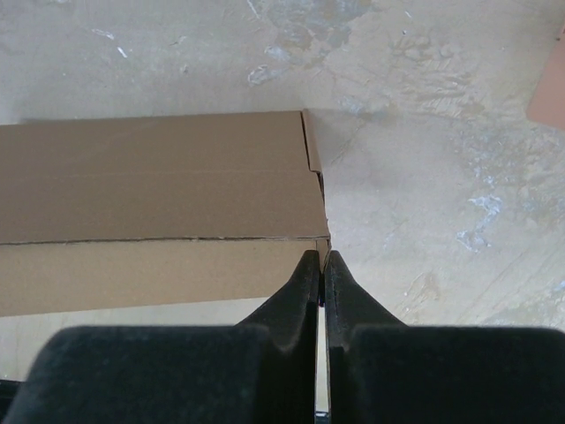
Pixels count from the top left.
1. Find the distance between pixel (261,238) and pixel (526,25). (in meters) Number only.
0.285
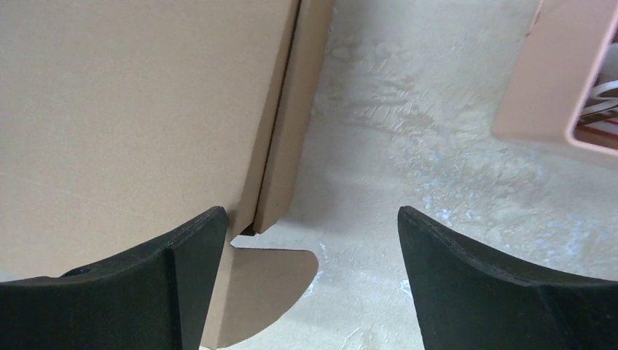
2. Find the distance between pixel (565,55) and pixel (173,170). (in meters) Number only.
0.194
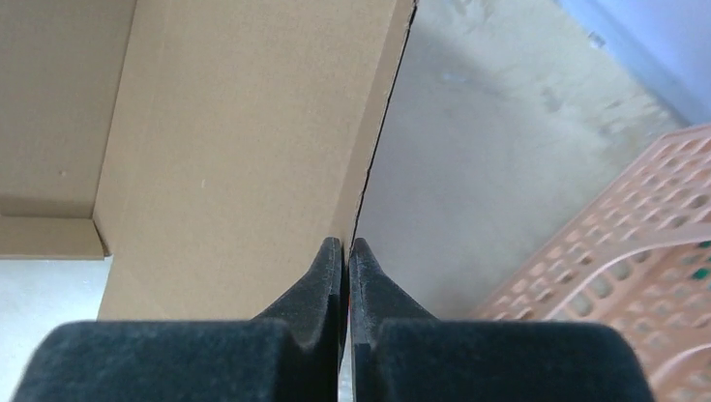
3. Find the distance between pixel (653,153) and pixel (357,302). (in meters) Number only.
0.381
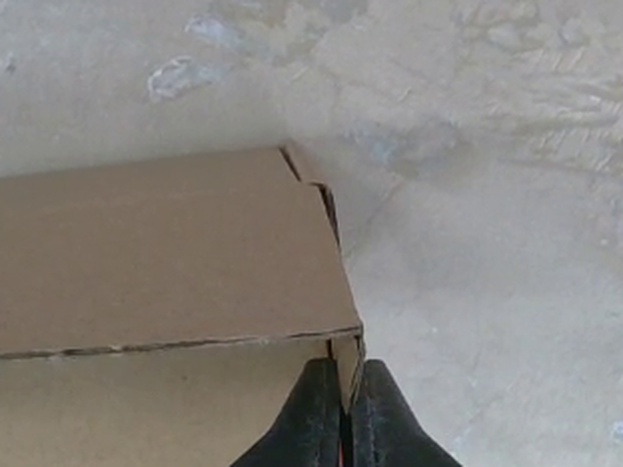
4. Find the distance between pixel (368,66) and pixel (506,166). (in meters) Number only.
0.067
